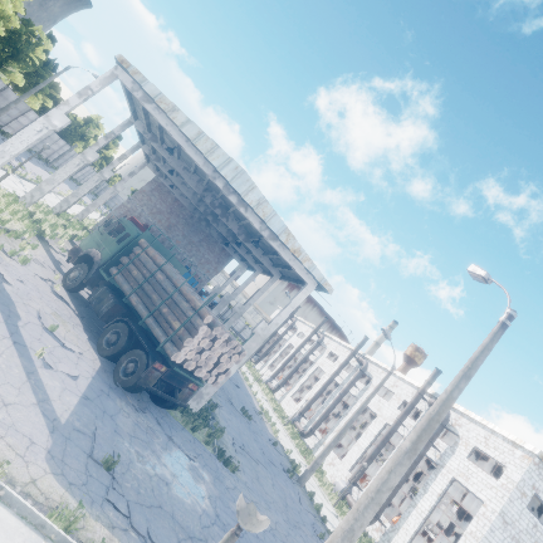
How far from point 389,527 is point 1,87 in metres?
47.0

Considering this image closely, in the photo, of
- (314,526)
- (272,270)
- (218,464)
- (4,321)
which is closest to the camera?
(4,321)

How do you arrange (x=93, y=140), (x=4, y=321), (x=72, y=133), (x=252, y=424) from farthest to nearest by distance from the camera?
(x=93, y=140), (x=72, y=133), (x=252, y=424), (x=4, y=321)

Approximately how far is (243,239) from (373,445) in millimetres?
23669

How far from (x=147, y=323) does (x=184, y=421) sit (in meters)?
4.46

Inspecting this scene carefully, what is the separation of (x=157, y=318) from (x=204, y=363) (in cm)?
227

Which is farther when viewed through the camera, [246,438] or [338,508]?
[338,508]

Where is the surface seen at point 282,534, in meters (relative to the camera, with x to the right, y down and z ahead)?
(0.50, 9.39, 16.03)

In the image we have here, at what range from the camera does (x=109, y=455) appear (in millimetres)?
9830

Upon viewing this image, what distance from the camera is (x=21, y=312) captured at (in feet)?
41.4

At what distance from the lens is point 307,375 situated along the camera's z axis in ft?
180

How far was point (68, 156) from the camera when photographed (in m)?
61.7

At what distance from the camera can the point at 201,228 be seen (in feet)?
128

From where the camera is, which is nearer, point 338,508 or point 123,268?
point 123,268

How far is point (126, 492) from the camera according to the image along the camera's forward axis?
980cm

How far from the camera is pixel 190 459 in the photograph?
46.7ft

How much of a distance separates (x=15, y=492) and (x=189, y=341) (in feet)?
22.3

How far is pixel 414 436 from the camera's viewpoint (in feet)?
29.8

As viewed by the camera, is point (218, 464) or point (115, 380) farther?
point (218, 464)

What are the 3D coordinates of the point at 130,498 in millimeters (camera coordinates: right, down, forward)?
(-2976, 4782, 9730)

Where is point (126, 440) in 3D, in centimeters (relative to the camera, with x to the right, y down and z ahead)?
(-375, 434, 1171)

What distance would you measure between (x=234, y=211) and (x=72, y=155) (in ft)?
159

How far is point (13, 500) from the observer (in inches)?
272
